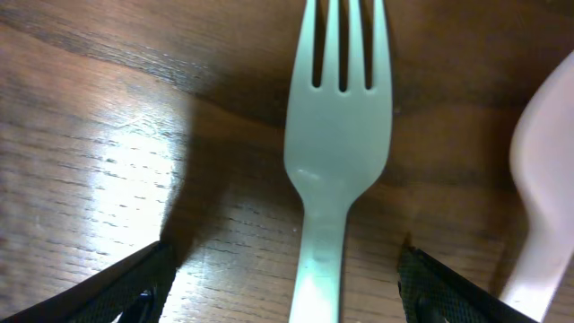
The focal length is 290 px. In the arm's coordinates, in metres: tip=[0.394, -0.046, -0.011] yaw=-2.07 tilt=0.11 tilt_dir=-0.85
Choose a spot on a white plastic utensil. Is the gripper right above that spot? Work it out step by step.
White plastic utensil: at (543, 142)
Where the gripper would land: (283, 259)
Error right in the picture ≈ 0.069 m
Error up in the picture ≈ 0.043 m
Picture right, in the arm's axes = (cos(yaw), sin(yaw)) = (cos(-2.07), sin(-2.07)) = (-0.479, -0.878)
Picture up, in the arm's axes = (-sin(yaw), cos(yaw)) = (0.878, -0.479)
Move = error right × picture right + error up × picture up = 0.069 × (-0.479, -0.878) + 0.043 × (0.878, -0.479) = (0.005, -0.081) m
Target = tip + move = (0.394, -0.046) + (0.005, -0.081) = (0.399, -0.127) m
Distance to move = √(0.005² + (-0.081)²) = 0.081 m
Lined up (within 0.02 m)? 0.081 ≥ 0.02, so no
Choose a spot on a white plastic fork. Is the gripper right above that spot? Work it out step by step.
White plastic fork: at (337, 129)
Where the gripper would land: (283, 259)
Error right in the picture ≈ 0.014 m
Error up in the picture ≈ 0.046 m
Picture right, in the arm's axes = (cos(yaw), sin(yaw)) = (cos(-2.07), sin(-2.07)) = (-0.479, -0.878)
Picture up, in the arm's axes = (-sin(yaw), cos(yaw)) = (0.878, -0.479)
Move = error right × picture right + error up × picture up = 0.014 × (-0.479, -0.878) + 0.046 × (0.878, -0.479) = (0.034, -0.034) m
Target = tip + move = (0.394, -0.046) + (0.034, -0.034) = (0.428, -0.080) m
Distance to move = √(0.034² + (-0.034)²) = 0.048 m
Lined up (within 0.02 m)? 0.048 ≥ 0.02, so no
